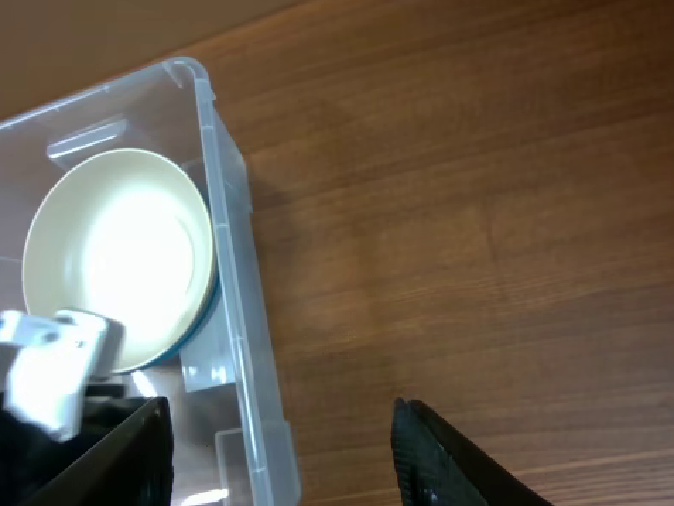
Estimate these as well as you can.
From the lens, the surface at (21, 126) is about thirty-eight centimetres away.
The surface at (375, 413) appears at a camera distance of forty centimetres.
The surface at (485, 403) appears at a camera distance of thirty-nine centimetres.
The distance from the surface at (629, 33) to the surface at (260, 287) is forty-one centimetres.
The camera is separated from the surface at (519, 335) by forty centimetres.
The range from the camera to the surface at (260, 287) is forty-three centimetres.
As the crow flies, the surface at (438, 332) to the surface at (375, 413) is nine centimetres.
